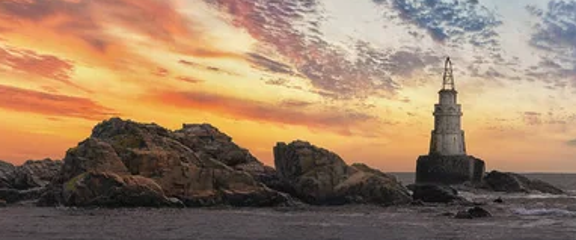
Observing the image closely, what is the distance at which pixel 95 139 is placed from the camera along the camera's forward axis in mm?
67897

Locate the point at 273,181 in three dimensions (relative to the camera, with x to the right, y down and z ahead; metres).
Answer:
(-1.55, 6.61, 77.37)

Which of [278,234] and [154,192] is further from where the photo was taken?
[154,192]

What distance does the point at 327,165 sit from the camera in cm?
7411

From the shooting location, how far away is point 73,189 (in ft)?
203

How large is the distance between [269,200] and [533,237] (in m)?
34.0

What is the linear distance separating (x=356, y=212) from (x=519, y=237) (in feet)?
78.1

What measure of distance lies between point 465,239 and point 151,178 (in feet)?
123

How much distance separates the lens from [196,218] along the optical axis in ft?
162

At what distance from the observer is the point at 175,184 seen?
66498mm

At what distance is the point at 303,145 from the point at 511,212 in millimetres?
23878

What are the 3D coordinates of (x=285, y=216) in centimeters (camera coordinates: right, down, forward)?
(-18, 700, 5254)

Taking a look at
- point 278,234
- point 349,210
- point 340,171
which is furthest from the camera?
point 340,171

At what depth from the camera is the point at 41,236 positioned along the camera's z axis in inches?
1320

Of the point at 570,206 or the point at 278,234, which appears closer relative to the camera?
the point at 278,234

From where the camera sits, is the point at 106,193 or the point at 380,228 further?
the point at 106,193

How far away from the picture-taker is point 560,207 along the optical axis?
65612 millimetres

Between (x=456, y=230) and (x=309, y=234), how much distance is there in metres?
9.16

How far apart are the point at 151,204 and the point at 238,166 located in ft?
58.4

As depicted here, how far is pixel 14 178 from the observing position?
7676cm

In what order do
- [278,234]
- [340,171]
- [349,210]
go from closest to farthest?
[278,234]
[349,210]
[340,171]

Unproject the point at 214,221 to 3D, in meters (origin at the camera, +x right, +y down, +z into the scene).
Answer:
(-4.70, 6.50, 46.19)

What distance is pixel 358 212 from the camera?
194 feet
